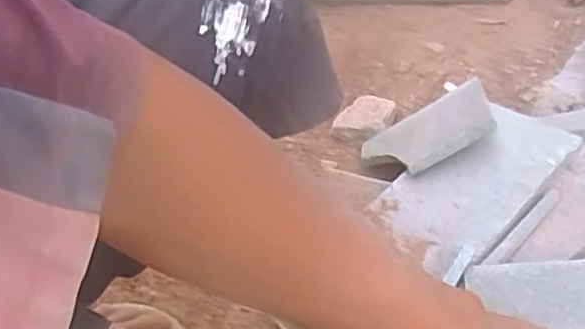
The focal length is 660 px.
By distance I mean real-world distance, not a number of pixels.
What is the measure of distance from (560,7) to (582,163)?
335 mm

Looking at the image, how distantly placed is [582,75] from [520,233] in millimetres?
293

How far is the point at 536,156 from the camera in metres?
0.61

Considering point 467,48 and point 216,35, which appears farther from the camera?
point 467,48

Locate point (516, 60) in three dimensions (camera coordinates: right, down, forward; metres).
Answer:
(0.282, -0.132, 0.816)

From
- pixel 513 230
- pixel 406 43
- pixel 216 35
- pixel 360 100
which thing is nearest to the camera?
pixel 216 35

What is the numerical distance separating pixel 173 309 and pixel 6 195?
1.767 ft

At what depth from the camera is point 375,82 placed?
830 millimetres

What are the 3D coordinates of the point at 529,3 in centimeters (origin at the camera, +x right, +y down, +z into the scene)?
(32.5, -22.2, 89.1)

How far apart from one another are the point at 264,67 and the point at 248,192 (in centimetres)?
10.4

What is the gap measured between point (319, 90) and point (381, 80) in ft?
1.41

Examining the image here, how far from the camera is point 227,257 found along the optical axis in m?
0.31

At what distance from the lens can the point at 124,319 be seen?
25.17 inches

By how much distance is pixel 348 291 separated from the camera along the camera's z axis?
0.33 meters

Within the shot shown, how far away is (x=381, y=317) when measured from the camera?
331 millimetres

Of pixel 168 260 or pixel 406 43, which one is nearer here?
pixel 168 260

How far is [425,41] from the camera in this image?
0.87 metres

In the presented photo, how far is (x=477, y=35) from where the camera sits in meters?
0.86

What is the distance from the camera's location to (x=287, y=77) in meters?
0.40

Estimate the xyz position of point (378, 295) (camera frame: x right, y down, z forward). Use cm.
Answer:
(4.3, 6.6, 33.0)

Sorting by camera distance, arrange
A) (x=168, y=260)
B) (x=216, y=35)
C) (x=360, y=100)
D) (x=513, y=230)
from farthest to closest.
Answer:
(x=360, y=100)
(x=513, y=230)
(x=216, y=35)
(x=168, y=260)

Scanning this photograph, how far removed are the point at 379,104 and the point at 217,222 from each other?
0.50 metres

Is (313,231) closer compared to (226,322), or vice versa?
(313,231)
